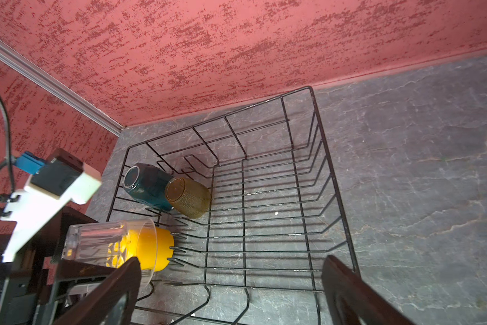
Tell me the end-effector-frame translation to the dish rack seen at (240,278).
20 millimeters to the right, then 247 millimeters down, then 158 millimeters forward
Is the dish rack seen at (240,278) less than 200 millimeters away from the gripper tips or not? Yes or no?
No
